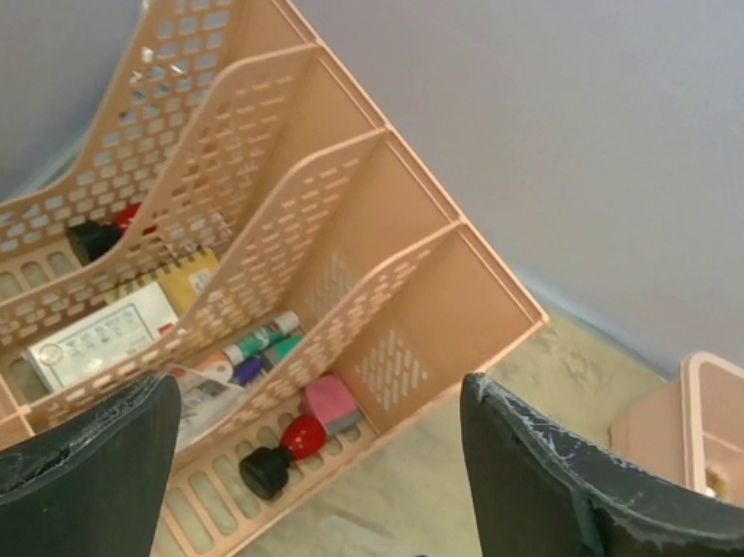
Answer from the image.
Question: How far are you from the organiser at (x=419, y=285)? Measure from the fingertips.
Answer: 0.307 meters

